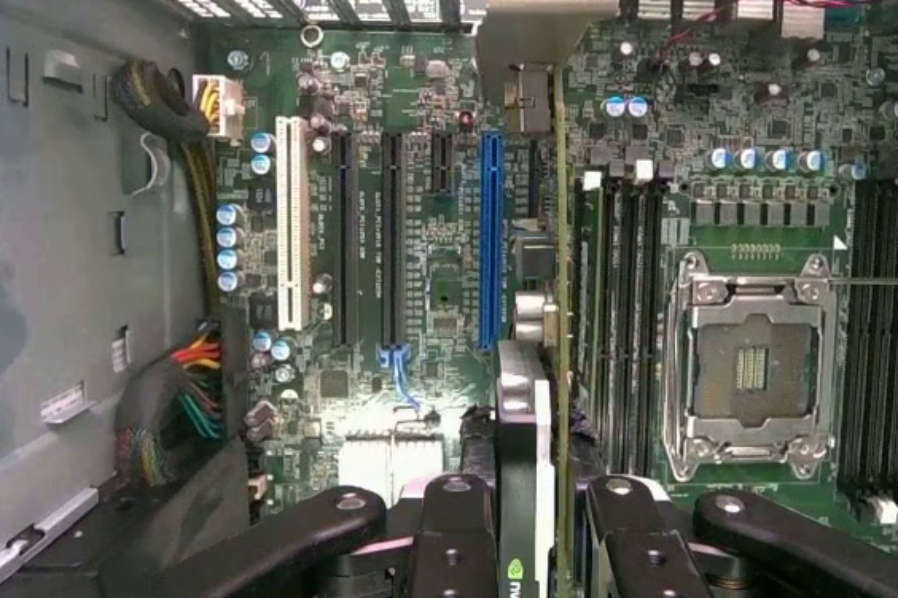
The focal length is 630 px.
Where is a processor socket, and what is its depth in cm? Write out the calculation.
Pixel: (749, 355)
Edge pixels: (747, 462), (752, 276)
Size in pixels = √((752 − 747)² + (462 − 276)²) = 186 px
Real size ≈ 8.4 cm
Depth = focal length × real size ÷ size in pixels = 630 × 8.4 ÷ 186 = 28.5 cm
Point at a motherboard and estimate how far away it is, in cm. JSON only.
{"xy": [757, 172], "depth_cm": 27.0}
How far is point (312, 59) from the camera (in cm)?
25.9
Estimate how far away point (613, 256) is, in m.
0.268
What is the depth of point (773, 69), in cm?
26.7
